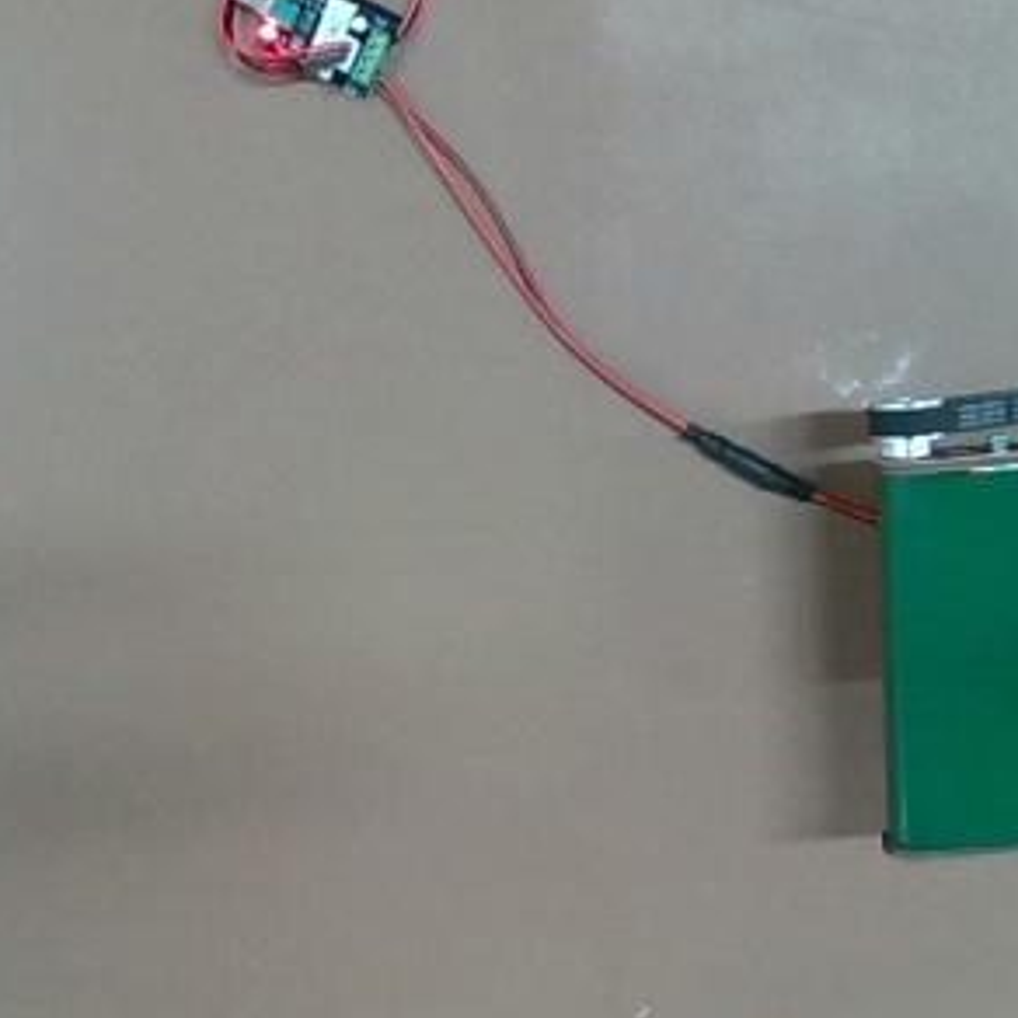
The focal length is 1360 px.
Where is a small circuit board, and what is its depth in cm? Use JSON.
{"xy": [318, 15], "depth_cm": 52.7}
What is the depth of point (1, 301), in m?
0.562
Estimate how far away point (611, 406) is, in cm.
56.4
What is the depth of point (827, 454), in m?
0.566
